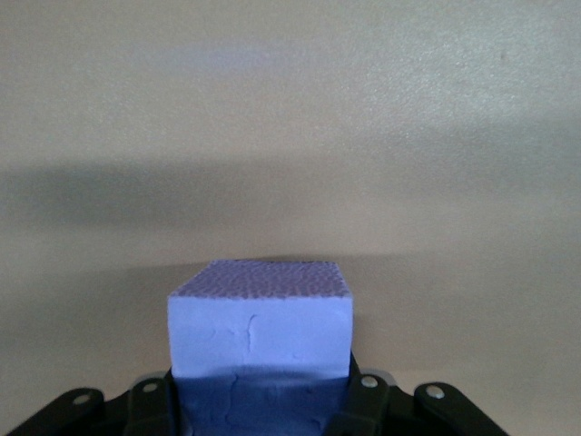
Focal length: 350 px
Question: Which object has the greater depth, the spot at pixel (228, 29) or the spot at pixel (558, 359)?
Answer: The spot at pixel (558, 359) is more distant.

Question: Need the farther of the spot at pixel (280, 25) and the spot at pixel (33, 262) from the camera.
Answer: The spot at pixel (33, 262), I'd say.

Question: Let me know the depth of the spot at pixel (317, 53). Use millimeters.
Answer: It's about 145 mm away.

